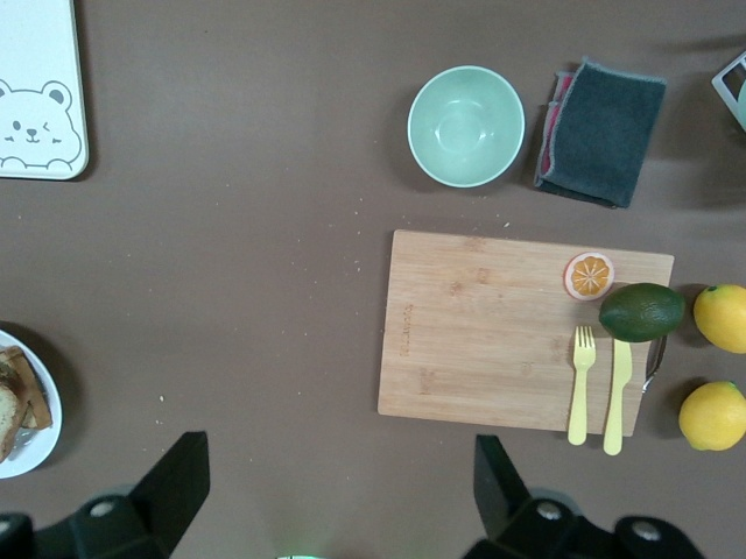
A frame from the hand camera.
1. Which way to the cutting board at (483, 317) from the tool tip, left or right?
right
2. In the approach direction, what's the distance between the fingertips and the cutting board at (483, 317)?
377 millimetres
